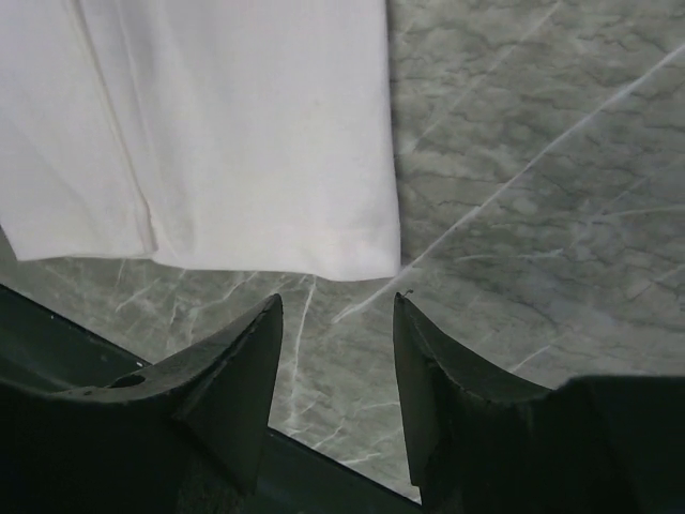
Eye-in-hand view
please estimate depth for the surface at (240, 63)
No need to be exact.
19 cm.
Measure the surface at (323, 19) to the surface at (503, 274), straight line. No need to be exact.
14 cm.
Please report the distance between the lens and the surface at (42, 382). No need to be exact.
33 cm.
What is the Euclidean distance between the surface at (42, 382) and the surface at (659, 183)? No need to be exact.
42 cm.
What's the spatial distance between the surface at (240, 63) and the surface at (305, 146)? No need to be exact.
5 cm.
